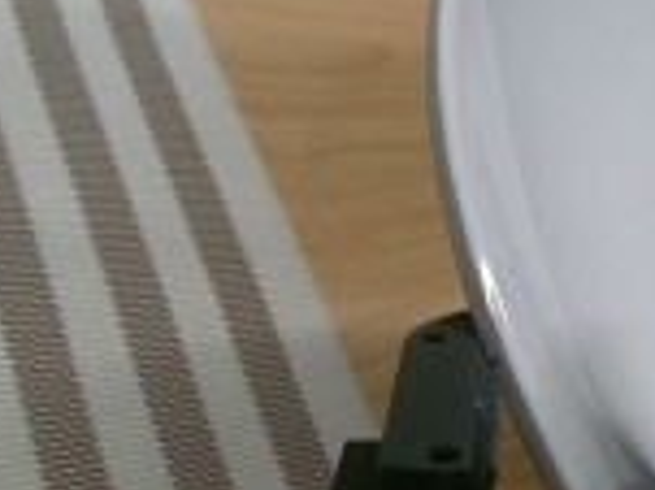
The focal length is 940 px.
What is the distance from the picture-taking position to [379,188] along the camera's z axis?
0.27 metres

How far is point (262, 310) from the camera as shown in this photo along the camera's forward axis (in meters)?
0.22

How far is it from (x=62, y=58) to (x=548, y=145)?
14.7 cm

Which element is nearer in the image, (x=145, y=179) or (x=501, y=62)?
(x=501, y=62)

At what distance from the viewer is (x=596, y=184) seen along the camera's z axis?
0.491ft

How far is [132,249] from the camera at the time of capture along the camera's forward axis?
0.22 meters

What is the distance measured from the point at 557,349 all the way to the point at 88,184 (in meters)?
0.15

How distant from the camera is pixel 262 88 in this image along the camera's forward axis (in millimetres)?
274

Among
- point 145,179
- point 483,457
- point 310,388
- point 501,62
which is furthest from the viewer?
point 145,179

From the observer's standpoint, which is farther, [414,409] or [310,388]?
[310,388]

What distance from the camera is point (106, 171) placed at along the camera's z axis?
23.4cm

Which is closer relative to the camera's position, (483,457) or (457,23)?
(483,457)

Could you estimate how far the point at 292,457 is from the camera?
20.2 centimetres

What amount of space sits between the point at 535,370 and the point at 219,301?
0.14 m

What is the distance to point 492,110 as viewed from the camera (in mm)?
126

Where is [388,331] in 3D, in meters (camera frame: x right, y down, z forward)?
(0.016, 0.022, 0.236)

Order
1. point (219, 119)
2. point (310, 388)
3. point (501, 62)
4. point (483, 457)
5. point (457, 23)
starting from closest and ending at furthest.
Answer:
point (483, 457) → point (457, 23) → point (501, 62) → point (310, 388) → point (219, 119)

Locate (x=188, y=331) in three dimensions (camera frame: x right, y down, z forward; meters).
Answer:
(-0.029, 0.019, 0.213)

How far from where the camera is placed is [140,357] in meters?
0.20

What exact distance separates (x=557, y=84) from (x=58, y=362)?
111 millimetres

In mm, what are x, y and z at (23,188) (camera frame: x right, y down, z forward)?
(-64, -11, 221)
